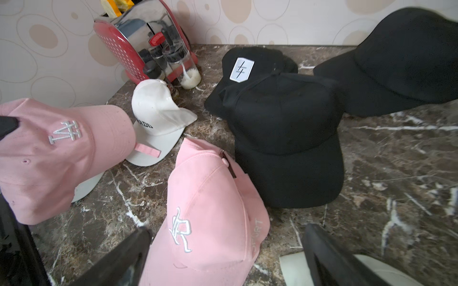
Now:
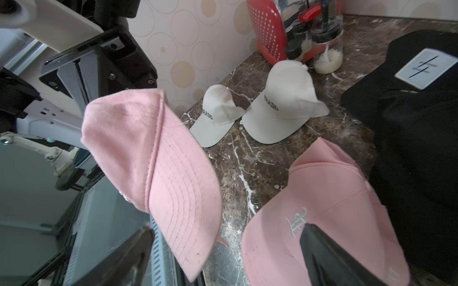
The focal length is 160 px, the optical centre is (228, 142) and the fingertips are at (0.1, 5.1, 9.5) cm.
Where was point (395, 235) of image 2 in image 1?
[257, 193]
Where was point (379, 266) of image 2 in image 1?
[243, 223]
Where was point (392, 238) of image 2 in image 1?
[255, 196]
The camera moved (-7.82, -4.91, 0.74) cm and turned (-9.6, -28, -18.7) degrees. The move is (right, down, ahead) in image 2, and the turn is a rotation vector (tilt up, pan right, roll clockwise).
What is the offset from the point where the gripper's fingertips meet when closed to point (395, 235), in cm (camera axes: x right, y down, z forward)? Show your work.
In image 1: (257, 193)
Lens distortion: small
With the camera's turn undone = (257, 193) rotated by (9.6, 28, 18.7) degrees = (330, 194)
Disparity in x = 330 - 395 = -65 px
Pixels from centre = 330 - 228 = 102 px
Depth = (focal length * move right - pixels from centre * move ahead) / disparity = (160 * (-7.82) - 102 * 0.74) / (-65) = (-1251.2 - 75.48) / (-65) = -1326.68 / (-65) = 20.4 cm
Right of the camera ~ 21.4 cm
Down from the camera ~ 11.1 cm
Offset = (right, down, depth) - fingertips = (21.4, 11.1, 20.4) - (0.1, 5.1, 9.5) = (21.3, 6.0, 10.9) cm
Between the fingers? no
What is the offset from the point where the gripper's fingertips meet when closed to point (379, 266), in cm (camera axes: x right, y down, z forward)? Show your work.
In image 1: (243, 223)
Lens distortion: small
With the camera's turn undone = (243, 223) rotated by (9.6, 28, 18.7) degrees = (300, 214)
Disparity in x = 300 - 379 = -79 px
Pixels from centre = 300 - 228 = 72 px
Depth = (focal length * move right - pixels from centre * move ahead) / disparity = (160 * (-7.82) - 72 * 0.74) / (-79) = (-1251.2 - 53.28) / (-79) = -1304.48 / (-79) = 16.5 cm
Right of the camera ~ 15.6 cm
Down from the camera ~ 12.0 cm
Offset = (right, down, depth) - fingertips = (15.6, 12.0, 16.5) - (0.1, 5.1, 9.5) = (15.5, 6.9, 7.0) cm
Between the fingers? no
